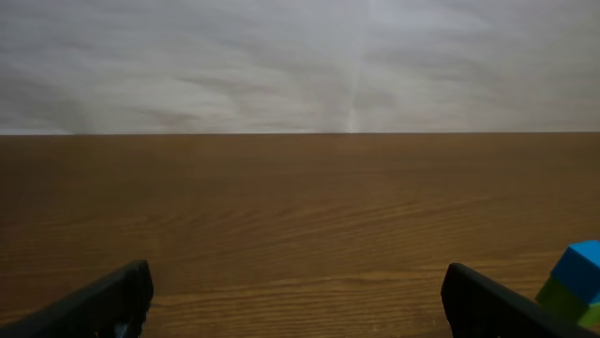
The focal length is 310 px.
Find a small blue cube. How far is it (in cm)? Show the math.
Pixel: (576, 271)
Edge pixels: (575, 243), (575, 295)
Span in the image = 295 - 243 = 52 px
Actual span ≈ 3.6 cm
Depth = focal length × actual span / span in the image = 310 × 3.6 / 52 = 21.5 cm
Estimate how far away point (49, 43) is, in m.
0.50
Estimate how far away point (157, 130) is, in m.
0.60
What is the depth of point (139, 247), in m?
0.34
